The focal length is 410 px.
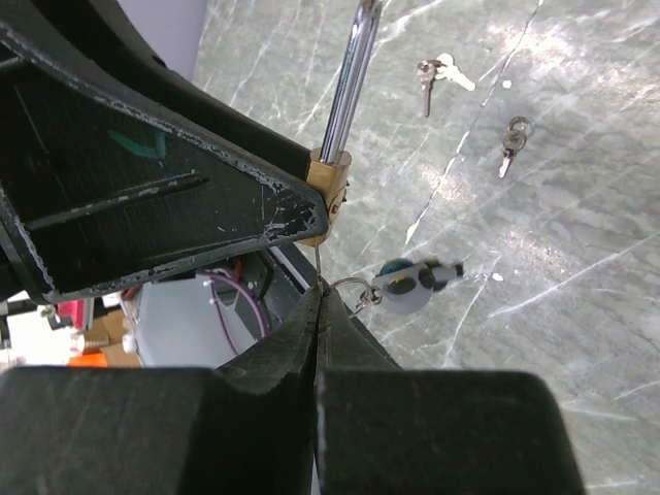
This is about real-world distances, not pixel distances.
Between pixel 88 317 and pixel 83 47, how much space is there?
4.873 ft

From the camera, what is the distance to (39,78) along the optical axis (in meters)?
0.11

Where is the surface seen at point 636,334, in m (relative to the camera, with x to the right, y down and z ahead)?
(0.185, 0.055, 0.248)

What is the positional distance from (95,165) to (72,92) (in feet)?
0.06

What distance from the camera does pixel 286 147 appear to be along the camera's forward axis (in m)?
0.14

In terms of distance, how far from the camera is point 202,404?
0.108ft

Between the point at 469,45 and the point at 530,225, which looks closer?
the point at 530,225

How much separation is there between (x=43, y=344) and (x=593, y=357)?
2.80 m

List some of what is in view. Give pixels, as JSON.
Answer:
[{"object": "key", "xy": [318, 269]}]

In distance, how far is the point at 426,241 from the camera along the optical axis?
356 millimetres

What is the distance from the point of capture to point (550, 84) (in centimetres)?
27.3

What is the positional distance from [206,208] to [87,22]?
0.252 feet

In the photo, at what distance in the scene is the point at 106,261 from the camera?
0.12 meters

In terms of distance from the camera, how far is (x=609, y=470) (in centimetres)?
26.4

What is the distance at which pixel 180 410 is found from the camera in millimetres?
32

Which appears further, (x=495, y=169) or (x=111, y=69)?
(x=495, y=169)

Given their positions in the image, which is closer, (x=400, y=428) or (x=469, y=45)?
(x=400, y=428)

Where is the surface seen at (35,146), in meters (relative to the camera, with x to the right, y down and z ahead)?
(-0.083, -0.027, 0.111)
